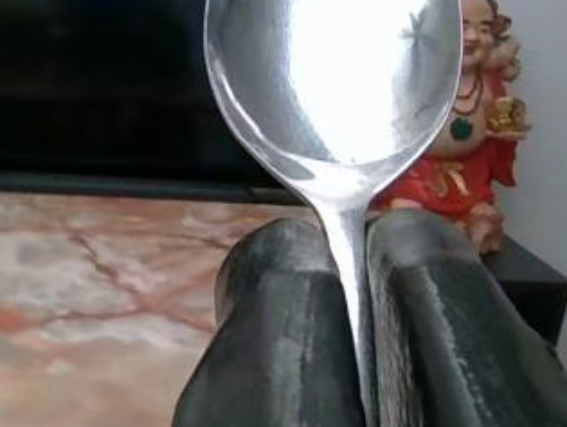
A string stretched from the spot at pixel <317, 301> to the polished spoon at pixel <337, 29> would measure 5.4 cm.
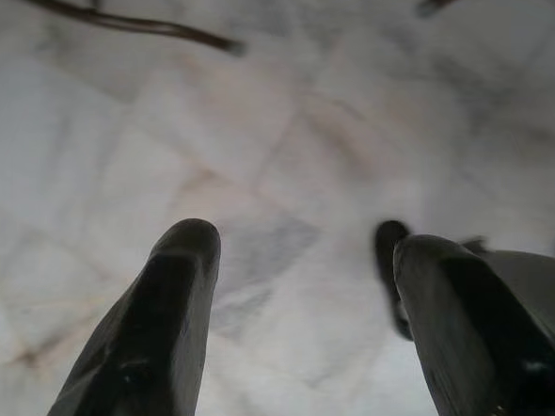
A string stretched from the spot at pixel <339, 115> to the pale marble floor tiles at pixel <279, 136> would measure 10.6 cm.
